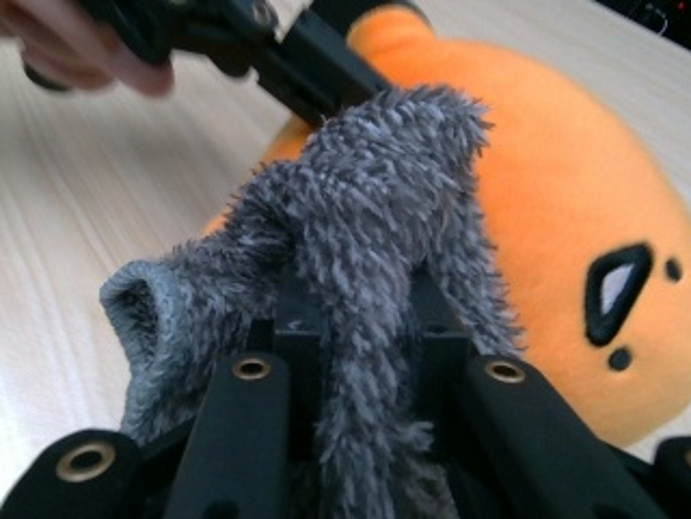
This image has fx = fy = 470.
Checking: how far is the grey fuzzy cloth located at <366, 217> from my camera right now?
3.2 in
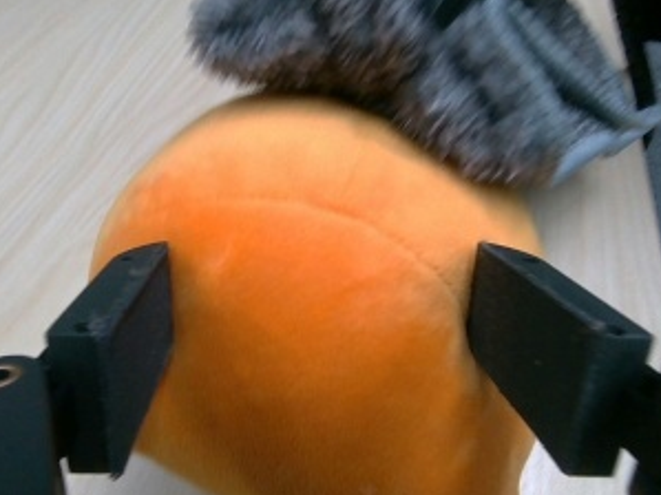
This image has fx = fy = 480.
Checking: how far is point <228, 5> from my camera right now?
4.1 in
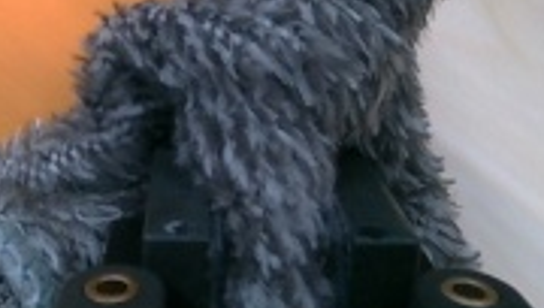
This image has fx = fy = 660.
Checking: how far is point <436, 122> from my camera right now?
6.8 in
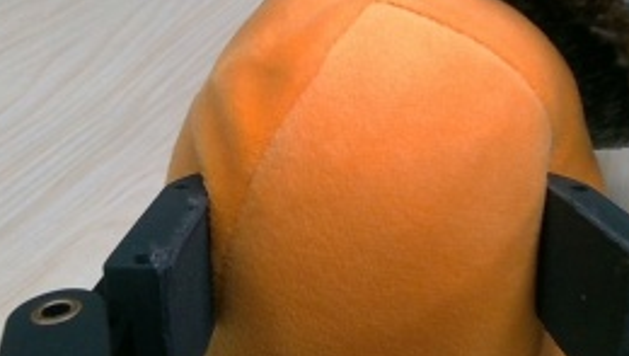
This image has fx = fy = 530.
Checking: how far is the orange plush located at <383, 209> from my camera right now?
3.1 in
